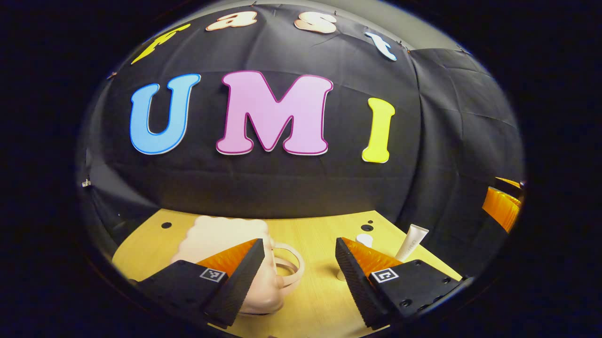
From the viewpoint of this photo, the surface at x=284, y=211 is 59.7 cm away.
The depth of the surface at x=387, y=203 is 72.3 cm.
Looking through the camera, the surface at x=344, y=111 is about 49.0 cm away.
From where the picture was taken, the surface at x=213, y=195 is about 48.8 cm away.
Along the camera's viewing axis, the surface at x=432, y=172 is 60.8 cm out.
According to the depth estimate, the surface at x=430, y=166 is 62.0 cm from the camera.
